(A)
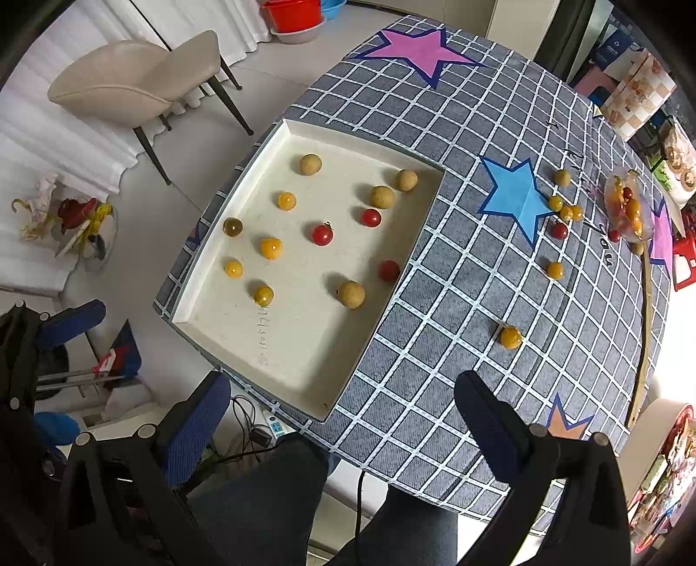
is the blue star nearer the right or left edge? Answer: right
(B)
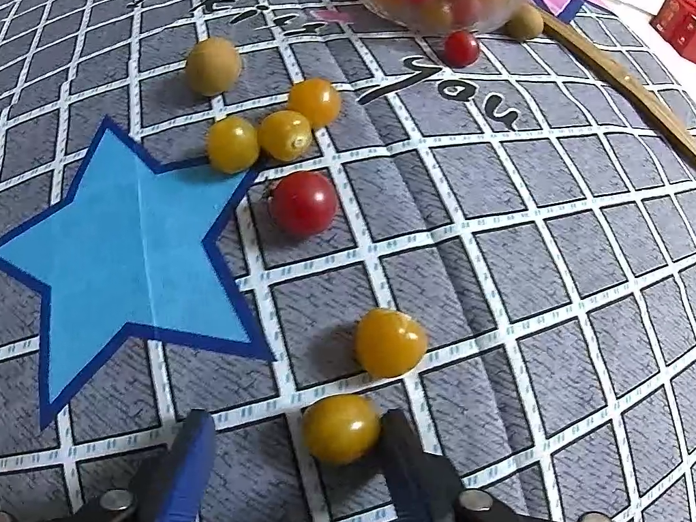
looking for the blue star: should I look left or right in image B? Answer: left
